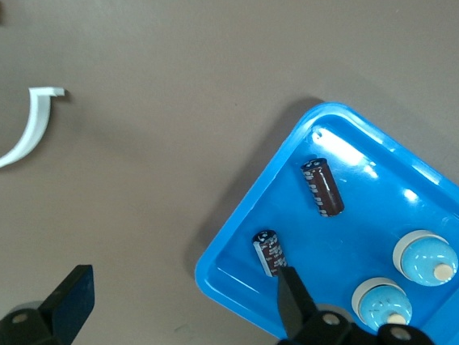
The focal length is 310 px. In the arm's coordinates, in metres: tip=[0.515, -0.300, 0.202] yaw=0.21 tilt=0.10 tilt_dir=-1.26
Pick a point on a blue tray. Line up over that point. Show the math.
Blue tray: at (393, 195)
Spot straight below the gripper: (194, 184)
Offset right in the image ≈ 0.237 m
Offset up in the image ≈ -0.019 m
Image right, in the arm's axes = (cos(yaw), sin(yaw)) = (cos(0.21), sin(0.21)) = (0.978, 0.208)
Image up, in the arm's axes = (-sin(yaw), cos(yaw)) = (-0.208, 0.978)
Move = offset right × image right + offset up × image up = 0.237 × (0.978, 0.208) + (-0.019) × (-0.208, 0.978) = (0.236, 0.031) m
New position = tip + move = (0.515, -0.300) + (0.236, 0.031) = (0.751, -0.269) m
Distance to move = √(0.236² + 0.031²) = 0.238 m
Lined up before the move (within 0.02 m)? 0.238 ≥ 0.02, so no
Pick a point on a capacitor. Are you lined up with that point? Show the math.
Capacitor: at (317, 172)
Spot straight below the gripper: (194, 184)
Offset right in the image ≈ 0.133 m
Offset up in the image ≈ 0.018 m
Image right, in the arm's axes = (cos(yaw), sin(yaw)) = (cos(0.21), sin(0.21)) = (0.978, 0.208)
Image up, in the arm's axes = (-sin(yaw), cos(yaw)) = (-0.208, 0.978)
Move = offset right × image right + offset up × image up = 0.133 × (0.978, 0.208) + 0.018 × (-0.208, 0.978) = (0.126, 0.045) m
New position = tip + move = (0.515, -0.300) + (0.126, 0.045) = (0.641, -0.255) m
Distance to move = √(0.126² + 0.045²) = 0.134 m
Lined up (within 0.02 m)? 0.134 ≥ 0.02, so no
